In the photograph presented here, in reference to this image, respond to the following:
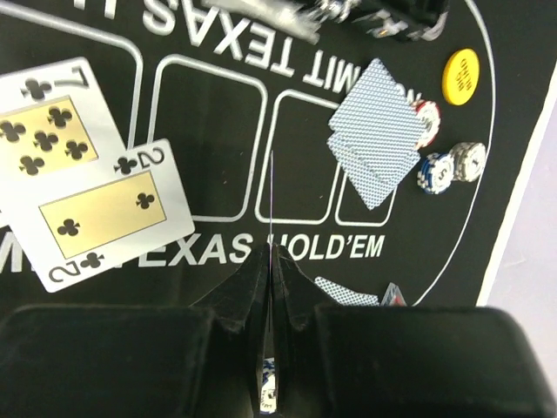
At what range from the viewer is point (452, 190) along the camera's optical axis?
0.379 m

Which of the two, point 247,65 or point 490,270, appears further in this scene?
point 490,270

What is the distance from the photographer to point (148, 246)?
20.8 cm

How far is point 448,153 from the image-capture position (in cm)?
35.1

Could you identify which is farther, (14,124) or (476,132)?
(476,132)

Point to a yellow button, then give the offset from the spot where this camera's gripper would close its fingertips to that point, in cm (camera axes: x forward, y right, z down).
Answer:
(461, 73), offset (17.3, 17.9, -14.6)

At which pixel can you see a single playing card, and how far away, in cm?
(271,196), 24.7 cm

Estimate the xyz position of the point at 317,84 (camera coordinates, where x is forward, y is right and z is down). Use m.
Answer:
(0.243, 0.029, -0.088)

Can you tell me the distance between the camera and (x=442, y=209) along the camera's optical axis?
0.377m

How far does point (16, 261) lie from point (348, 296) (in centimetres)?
25.6

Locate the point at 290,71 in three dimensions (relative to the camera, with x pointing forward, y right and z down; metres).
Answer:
(0.228, 0.009, -0.091)

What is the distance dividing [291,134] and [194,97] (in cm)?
7.4

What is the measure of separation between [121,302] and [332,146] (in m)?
0.183

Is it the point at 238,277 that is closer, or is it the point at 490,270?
the point at 238,277

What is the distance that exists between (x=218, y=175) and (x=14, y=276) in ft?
0.400

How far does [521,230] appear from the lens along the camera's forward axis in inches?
20.00

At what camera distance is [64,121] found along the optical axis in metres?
0.168

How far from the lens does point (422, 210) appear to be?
0.356 meters

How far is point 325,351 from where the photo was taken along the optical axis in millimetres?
36
